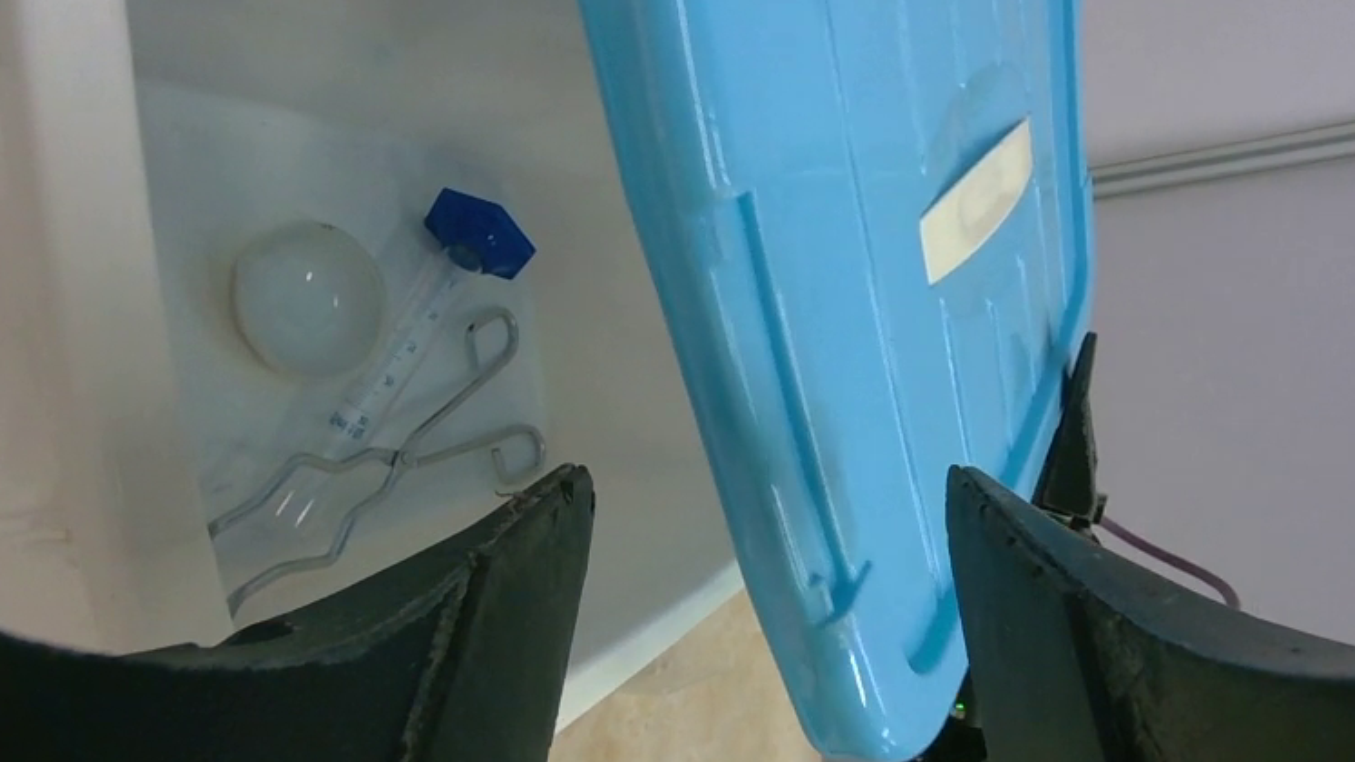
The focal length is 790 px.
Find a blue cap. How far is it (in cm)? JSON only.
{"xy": [477, 233], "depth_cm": 40.3}
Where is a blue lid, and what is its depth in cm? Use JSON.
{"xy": [840, 75], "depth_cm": 17.4}
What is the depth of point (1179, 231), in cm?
83.6
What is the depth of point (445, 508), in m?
0.393
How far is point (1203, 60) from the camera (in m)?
0.746
